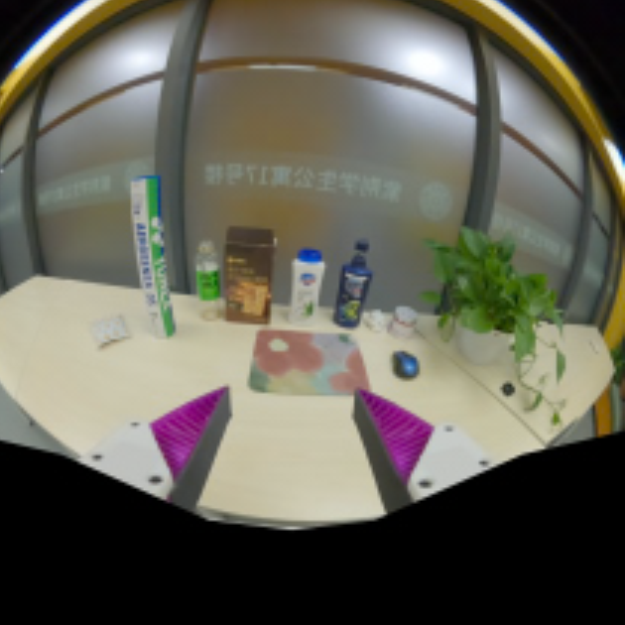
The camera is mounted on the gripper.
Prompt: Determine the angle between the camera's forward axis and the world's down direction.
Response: Approximately 57 degrees.

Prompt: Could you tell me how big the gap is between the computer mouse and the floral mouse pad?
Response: Approximately 3 inches.

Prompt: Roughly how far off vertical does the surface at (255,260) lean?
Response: Approximately 1 degree.

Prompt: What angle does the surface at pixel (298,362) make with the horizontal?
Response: Approximately 0 degrees.

